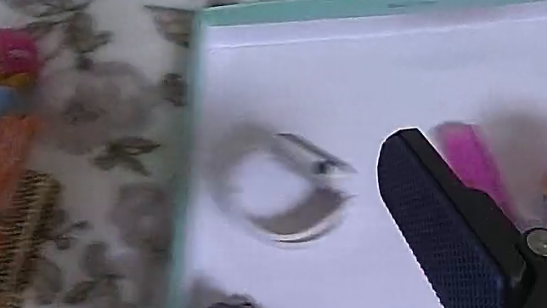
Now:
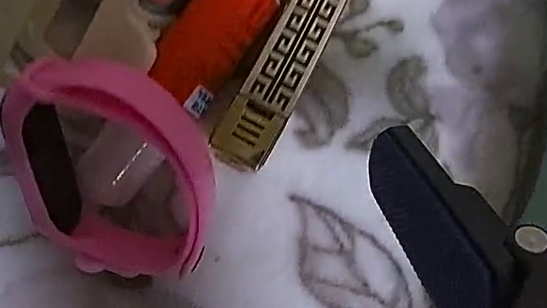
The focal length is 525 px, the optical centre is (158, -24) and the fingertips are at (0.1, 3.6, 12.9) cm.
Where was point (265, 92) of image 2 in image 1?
[0, 282]
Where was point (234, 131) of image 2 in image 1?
out of view
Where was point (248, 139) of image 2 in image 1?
[1, 307]
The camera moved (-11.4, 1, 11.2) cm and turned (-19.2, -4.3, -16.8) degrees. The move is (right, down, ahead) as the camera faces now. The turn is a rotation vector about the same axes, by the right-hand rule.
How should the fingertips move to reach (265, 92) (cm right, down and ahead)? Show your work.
In image 1: (0, 282)
Lens distortion: too large to triangulate
Depth by eye ≈ 13.2 cm
Right of the camera = (x - centre x) · depth / focal length = (265 - 158) · 13.2 / 525 = 2.7 cm
Down from the camera = (y - centre y) · depth / focal length = (92 - (-24)) · 13.2 / 525 = 2.9 cm
Offset = (right, down, depth) - fingertips = (2.7, 2.9, 13.2) - (0.1, 3.6, 12.9) = (2.6, -0.7, 0.3) cm
Would closing now pinch that exact spot? maybe
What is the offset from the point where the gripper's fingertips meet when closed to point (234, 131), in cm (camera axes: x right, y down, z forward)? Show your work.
In image 1: out of view, so can't triangulate
Depth by eye ≈ 12.9 cm
Right of the camera ≈ 2.0 cm
Down from the camera ≈ 4.0 cm
Offset = (right, down, depth) - fingertips = (2.0, 4.0, 12.9) - (0.1, 3.6, 12.9) = (1.9, 0.4, 0.0) cm
Would closing now pinch that exact spot? yes
